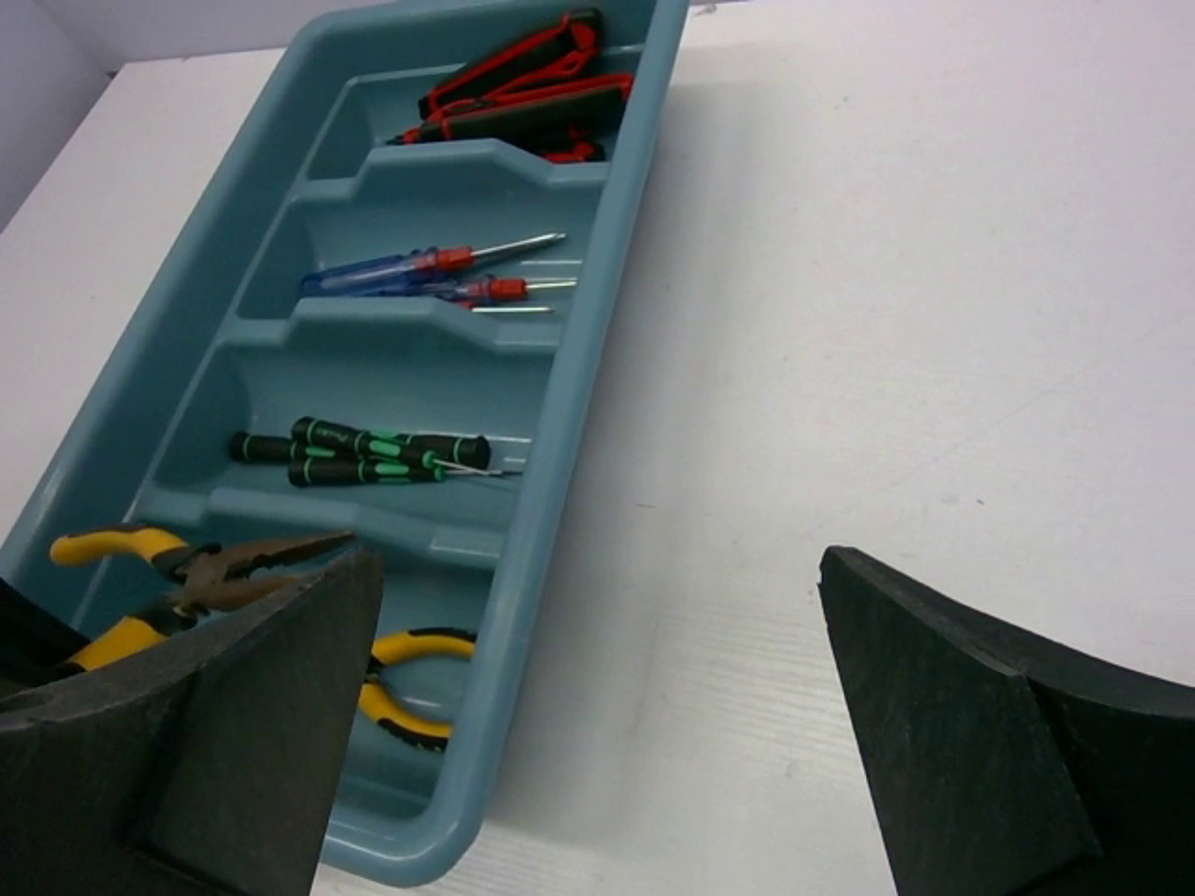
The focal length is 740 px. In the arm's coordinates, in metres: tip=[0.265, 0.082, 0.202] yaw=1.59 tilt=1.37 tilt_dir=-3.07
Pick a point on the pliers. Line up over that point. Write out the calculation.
Pliers: pixel (210, 574)
Where the gripper would land: (731, 732)
Error right in the picture ≈ -0.164 m
Error up in the picture ≈ 0.040 m
Picture right, in the arm's axes = (cos(yaw), sin(yaw)) = (cos(1.59), sin(1.59)) = (-0.019, 1.000)
Picture up, in the arm's axes = (-sin(yaw), cos(yaw)) = (-1.000, -0.019)
Move = error right × picture right + error up × picture up = -0.164 × (-0.019, 1.000) + 0.040 × (-1.000, -0.019) = (-0.037, -0.165) m
Goal = tip + move = (0.265, 0.082) + (-0.037, -0.165) = (0.228, -0.083) m
Distance to move = √((-0.037)² + (-0.165)²) = 0.169 m
Lined up already (within 0.02 m)? 0.169 ≥ 0.02, so no
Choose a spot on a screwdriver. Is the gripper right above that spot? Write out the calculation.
Screwdriver: pixel (421, 266)
Where the gripper would land: (731, 732)
Error right in the picture ≈ -0.165 m
Error up in the picture ≈ 0.284 m
Picture right, in the arm's axes = (cos(yaw), sin(yaw)) = (cos(1.59), sin(1.59)) = (-0.019, 1.000)
Picture up, in the arm's axes = (-sin(yaw), cos(yaw)) = (-1.000, -0.019)
Move = error right × picture right + error up × picture up = -0.165 × (-0.019, 1.000) + 0.284 × (-1.000, -0.019) = (-0.281, -0.170) m
Goal = tip + move = (0.265, 0.082) + (-0.281, -0.170) = (-0.016, -0.088) m
Distance to move = √((-0.281)² + (-0.170)²) = 0.328 m
Lined up (within 0.02 m)? 0.328 ≥ 0.02, so no
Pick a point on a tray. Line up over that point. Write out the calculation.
Tray: pixel (221, 353)
Where the gripper would land: (731, 732)
Error right in the picture ≈ -0.291 m
Error up in the picture ≈ 0.232 m
Picture right, in the arm's axes = (cos(yaw), sin(yaw)) = (cos(1.59), sin(1.59)) = (-0.019, 1.000)
Picture up, in the arm's axes = (-sin(yaw), cos(yaw)) = (-1.000, -0.019)
Move = error right × picture right + error up × picture up = -0.291 × (-0.019, 1.000) + 0.232 × (-1.000, -0.019) = (-0.226, -0.295) m
Goal = tip + move = (0.265, 0.082) + (-0.226, -0.295) = (0.039, -0.213) m
Distance to move = √((-0.226)² + (-0.295)²) = 0.372 m
Lined up already (within 0.02 m)? 0.372 ≥ 0.02, so no
